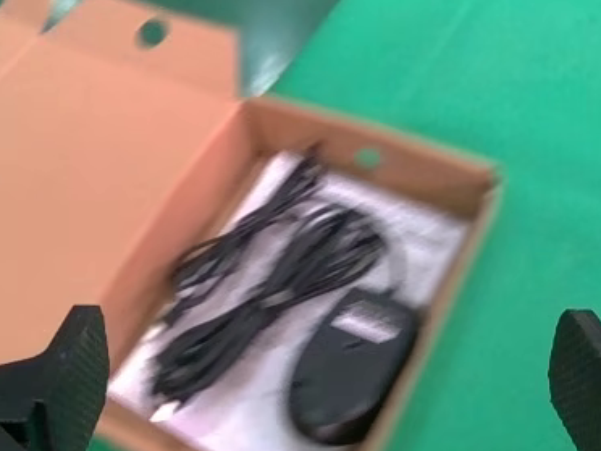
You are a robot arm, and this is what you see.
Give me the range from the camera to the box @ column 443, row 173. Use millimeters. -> 437
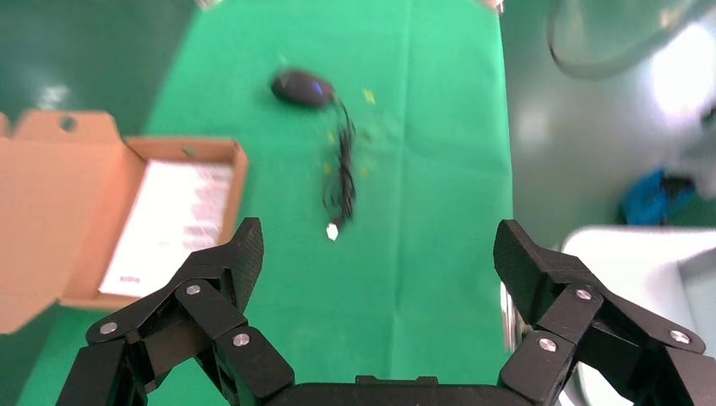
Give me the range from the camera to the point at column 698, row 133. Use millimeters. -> 534
